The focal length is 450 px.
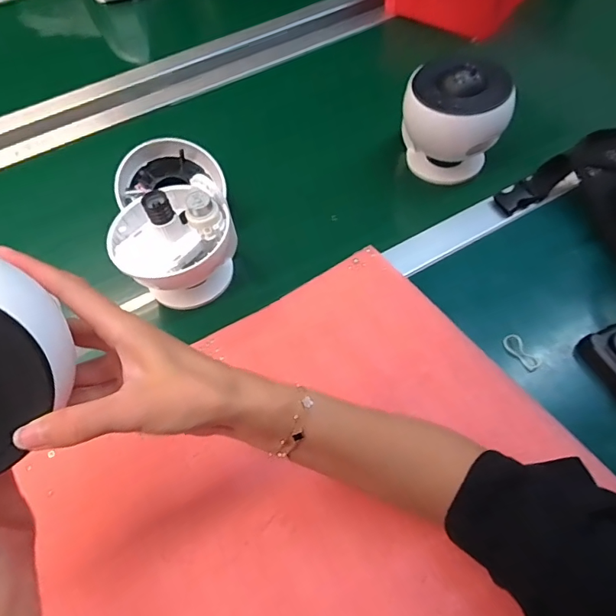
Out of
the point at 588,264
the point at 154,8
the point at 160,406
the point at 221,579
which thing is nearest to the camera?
the point at 160,406

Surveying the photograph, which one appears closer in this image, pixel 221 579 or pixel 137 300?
pixel 221 579

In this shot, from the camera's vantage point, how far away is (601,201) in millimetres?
481

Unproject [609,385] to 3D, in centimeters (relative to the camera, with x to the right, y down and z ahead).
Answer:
(26.5, 6.8, 40.0)

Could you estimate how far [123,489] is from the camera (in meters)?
0.37

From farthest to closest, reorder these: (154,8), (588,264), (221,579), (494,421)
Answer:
(154,8) > (588,264) > (494,421) > (221,579)

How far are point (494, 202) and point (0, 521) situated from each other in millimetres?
532

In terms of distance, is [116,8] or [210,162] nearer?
[210,162]

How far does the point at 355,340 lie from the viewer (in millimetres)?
441

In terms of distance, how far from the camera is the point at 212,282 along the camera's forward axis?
502 mm

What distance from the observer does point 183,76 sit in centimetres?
70.9

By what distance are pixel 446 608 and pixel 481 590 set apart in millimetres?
28

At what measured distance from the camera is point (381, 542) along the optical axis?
1.130 ft

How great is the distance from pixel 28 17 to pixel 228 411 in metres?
1.27

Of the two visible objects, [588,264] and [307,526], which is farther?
[588,264]

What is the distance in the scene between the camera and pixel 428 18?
73.5 cm

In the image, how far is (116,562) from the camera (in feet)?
1.13

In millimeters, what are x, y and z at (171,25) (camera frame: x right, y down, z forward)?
(-356, -737, 1187)

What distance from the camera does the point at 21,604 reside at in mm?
255

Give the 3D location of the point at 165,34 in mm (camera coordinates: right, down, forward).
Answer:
(-374, -718, 1193)

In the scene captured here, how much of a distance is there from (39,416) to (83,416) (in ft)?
0.07

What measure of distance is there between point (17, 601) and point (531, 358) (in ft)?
1.39

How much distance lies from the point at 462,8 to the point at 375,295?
535 millimetres
